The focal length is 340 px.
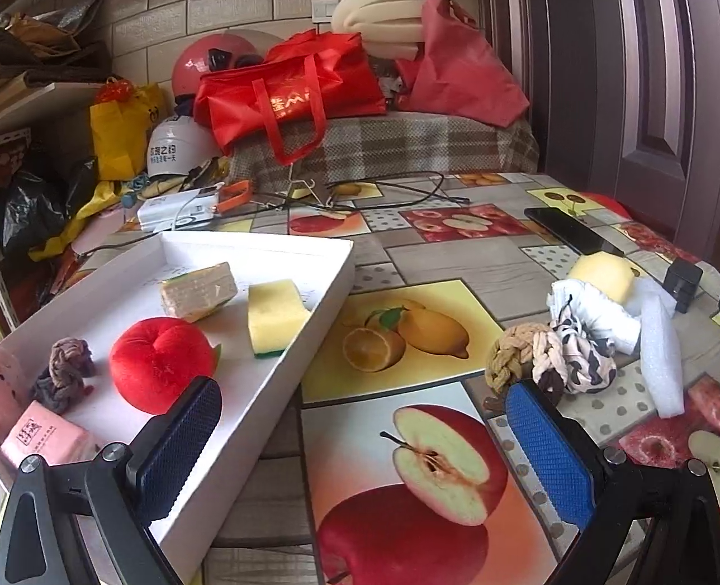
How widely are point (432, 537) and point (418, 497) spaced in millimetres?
23

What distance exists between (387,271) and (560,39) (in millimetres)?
810

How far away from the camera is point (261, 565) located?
0.113 m

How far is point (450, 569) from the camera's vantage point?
109 mm

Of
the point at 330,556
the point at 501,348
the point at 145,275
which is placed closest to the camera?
the point at 330,556

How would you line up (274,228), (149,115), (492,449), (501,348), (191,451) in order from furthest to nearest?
(149,115), (274,228), (501,348), (492,449), (191,451)

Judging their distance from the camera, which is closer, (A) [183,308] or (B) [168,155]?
(A) [183,308]

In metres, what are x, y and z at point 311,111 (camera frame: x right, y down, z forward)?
(-0.097, -0.360, 0.614)

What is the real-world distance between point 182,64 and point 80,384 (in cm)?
82.1

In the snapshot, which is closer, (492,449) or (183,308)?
(492,449)

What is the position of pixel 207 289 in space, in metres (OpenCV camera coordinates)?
(-0.101, -0.002, 0.214)

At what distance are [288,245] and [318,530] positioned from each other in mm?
249

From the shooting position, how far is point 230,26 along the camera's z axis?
0.750 meters

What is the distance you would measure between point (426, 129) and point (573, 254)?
470 mm

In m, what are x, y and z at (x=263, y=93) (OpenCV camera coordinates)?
(-0.199, -0.408, 0.604)

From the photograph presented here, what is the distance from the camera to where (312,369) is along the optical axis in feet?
0.739

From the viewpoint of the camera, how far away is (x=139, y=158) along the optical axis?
0.703 meters

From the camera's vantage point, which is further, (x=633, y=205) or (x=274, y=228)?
(x=633, y=205)

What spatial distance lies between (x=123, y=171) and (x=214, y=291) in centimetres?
76.0

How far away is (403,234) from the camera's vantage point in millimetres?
413

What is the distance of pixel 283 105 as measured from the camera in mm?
612

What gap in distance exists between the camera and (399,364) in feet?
0.745

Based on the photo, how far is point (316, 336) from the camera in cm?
22.7
